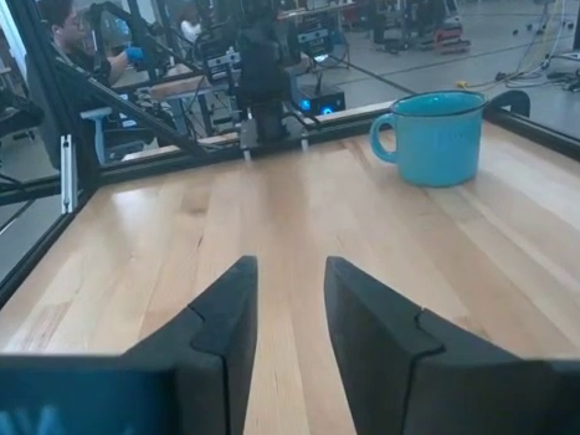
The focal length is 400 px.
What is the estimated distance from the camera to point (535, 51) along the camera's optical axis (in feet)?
13.081

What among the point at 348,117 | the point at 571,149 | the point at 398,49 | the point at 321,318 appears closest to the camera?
the point at 321,318

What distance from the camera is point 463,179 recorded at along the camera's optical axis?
51.3cm

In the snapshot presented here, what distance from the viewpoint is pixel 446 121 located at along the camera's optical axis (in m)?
0.470

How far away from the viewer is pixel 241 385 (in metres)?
0.072

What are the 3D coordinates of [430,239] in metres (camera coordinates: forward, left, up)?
(0.420, -0.140, -0.022)

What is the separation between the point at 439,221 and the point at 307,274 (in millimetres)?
158

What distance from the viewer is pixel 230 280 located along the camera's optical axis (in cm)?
8.6

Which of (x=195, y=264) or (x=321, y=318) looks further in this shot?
(x=195, y=264)

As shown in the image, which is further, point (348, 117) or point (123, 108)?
point (348, 117)

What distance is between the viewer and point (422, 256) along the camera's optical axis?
0.396 meters

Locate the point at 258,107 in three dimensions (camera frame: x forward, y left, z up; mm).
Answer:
(715, 57, 196)

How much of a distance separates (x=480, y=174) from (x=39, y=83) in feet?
2.270

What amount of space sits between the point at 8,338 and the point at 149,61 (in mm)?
1964

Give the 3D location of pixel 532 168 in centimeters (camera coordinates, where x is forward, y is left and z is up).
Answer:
(52.0, -29.6, 6.0)

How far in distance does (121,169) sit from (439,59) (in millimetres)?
4257

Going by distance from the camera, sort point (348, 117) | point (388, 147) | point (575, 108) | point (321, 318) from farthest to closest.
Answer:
point (575, 108)
point (348, 117)
point (388, 147)
point (321, 318)

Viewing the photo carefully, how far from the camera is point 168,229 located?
0.533 meters

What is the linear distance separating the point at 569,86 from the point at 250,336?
4.224m

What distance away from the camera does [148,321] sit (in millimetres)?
368

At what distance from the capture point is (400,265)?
1.276ft

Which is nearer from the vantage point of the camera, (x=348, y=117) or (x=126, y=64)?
(x=348, y=117)

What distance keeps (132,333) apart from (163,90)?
5.806ft
